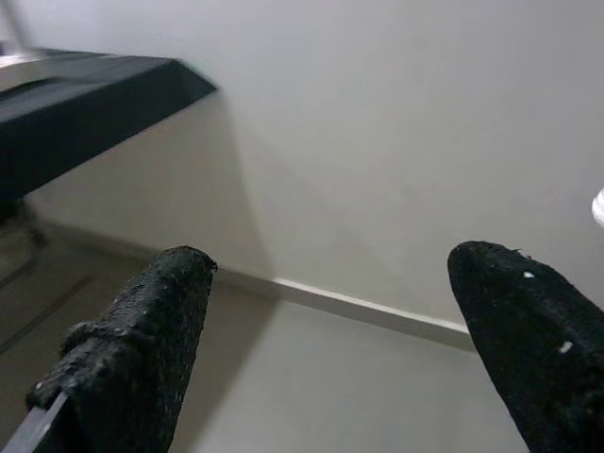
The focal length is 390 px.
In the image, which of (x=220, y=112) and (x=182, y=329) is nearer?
(x=182, y=329)

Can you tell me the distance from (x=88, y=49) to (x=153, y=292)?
39.68 inches

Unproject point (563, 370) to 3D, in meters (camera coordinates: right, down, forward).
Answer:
(0.042, 0.023, 0.062)

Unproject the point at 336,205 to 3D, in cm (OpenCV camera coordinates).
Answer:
(6.9, -5.5, 87.5)

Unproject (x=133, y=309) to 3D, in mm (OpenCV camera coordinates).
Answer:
(-30, 14, 67)

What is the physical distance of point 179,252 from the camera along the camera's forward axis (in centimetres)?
9.1

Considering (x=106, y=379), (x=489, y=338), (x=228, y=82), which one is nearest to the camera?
(x=106, y=379)

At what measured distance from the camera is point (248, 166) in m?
0.889

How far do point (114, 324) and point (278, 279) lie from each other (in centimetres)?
101.4

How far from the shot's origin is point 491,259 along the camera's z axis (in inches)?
3.29

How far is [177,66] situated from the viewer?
2.672 feet

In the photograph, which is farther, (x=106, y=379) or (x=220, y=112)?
(x=220, y=112)

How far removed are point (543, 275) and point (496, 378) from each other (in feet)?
0.079

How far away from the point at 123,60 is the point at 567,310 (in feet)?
3.103

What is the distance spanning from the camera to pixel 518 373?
0.239 ft

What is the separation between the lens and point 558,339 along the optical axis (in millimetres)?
63

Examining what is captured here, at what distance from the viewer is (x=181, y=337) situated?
0.076 meters

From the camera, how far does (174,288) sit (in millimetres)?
75

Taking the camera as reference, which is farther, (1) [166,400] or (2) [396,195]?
(2) [396,195]

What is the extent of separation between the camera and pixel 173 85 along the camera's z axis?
0.813 meters

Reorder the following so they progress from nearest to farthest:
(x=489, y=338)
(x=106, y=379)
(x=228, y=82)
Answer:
(x=106, y=379) → (x=489, y=338) → (x=228, y=82)

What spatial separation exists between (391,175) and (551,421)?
2.501 feet
